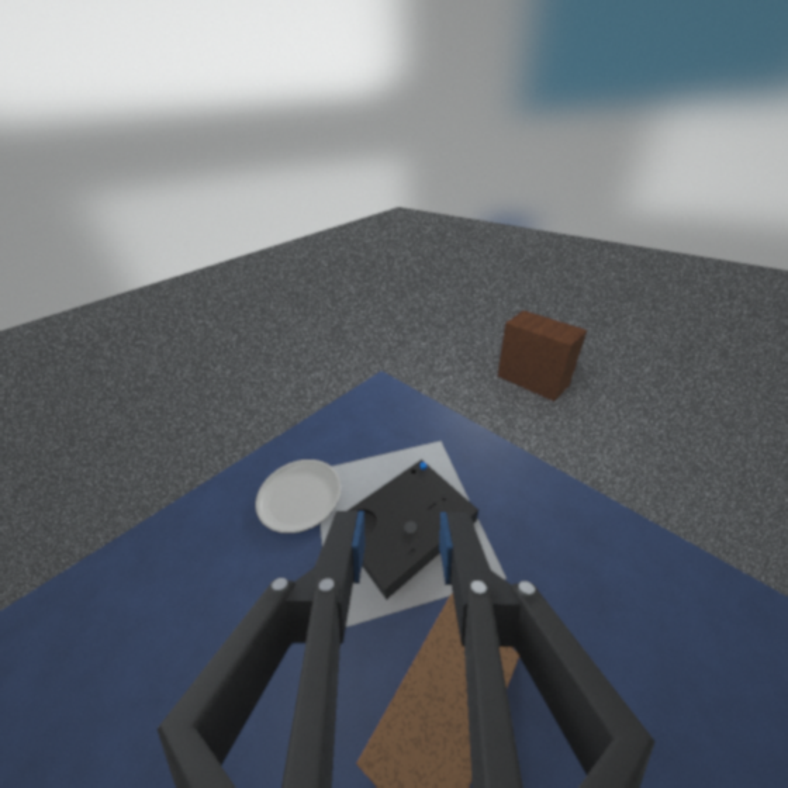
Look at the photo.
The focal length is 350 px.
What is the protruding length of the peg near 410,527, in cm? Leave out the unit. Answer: 0.7
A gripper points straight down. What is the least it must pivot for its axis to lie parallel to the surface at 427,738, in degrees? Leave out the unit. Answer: 90
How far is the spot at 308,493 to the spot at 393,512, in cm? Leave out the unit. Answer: 18.0
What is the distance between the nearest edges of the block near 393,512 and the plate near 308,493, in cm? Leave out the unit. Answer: 2.7
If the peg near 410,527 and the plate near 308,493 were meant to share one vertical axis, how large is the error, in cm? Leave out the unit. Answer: 22.5
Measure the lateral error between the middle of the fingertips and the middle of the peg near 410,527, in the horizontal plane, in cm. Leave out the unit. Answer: 21.3
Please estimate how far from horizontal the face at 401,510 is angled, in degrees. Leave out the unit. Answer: 0
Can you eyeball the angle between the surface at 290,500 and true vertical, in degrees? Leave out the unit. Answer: 90
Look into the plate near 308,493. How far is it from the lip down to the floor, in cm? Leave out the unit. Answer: 1.2
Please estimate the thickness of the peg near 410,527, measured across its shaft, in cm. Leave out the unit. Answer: 2.0
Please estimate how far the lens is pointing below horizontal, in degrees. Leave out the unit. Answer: 40
